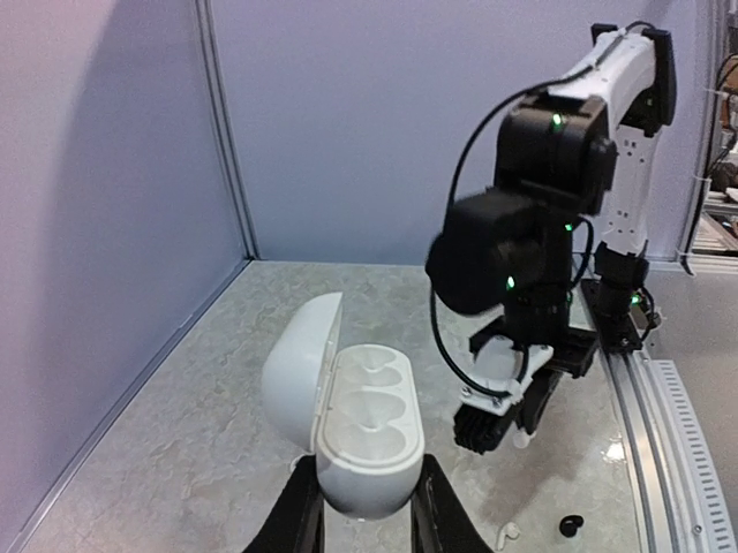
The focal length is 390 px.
Say whether the spot at pixel (627, 269) is located less than 800 millimeters from the camera that shot this. Answer yes or no. Answer: Yes.
What depth does the camera see the spot at pixel (381, 269) at? Tell me briefly. Answer: Approximately 801 millimeters.
Verify: the spot at pixel (564, 461) has smaller depth from the camera than the spot at pixel (413, 309). Answer yes or no. Answer: Yes.
